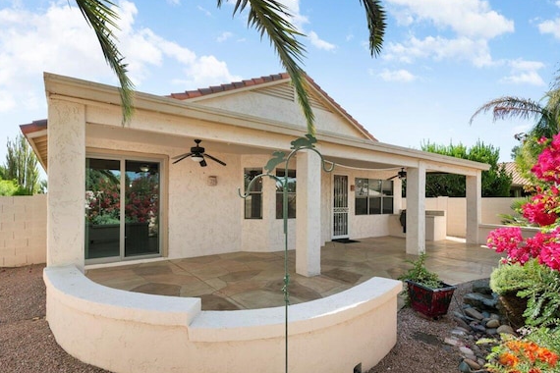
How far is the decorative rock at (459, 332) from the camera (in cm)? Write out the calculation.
Edge pixels: (451, 330), (468, 332)
True size: about 27.4 cm
Size in the image = sqrt((468 - 451)^2 + (332 - 330)^2) = 17 px
Focal length: about 280 px
Depth = focal length * true size / size in the image = 280 * 27.4 / 17 = 451.3 cm
